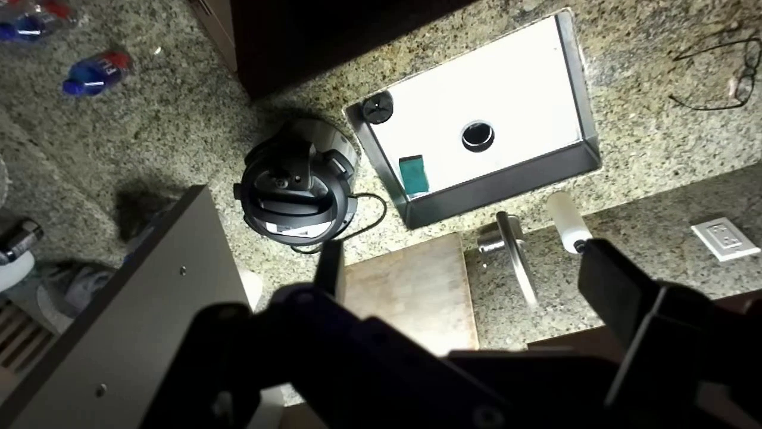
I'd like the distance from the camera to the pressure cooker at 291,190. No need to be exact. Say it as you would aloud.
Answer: thirty-four inches
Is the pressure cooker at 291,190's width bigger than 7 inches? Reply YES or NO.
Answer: YES
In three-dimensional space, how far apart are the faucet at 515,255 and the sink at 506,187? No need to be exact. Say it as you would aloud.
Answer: sixteen inches
